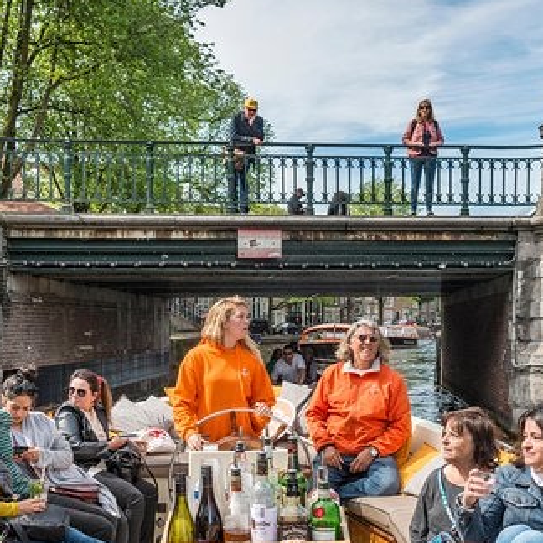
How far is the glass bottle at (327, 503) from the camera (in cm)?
413.3
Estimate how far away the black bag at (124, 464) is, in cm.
585.5
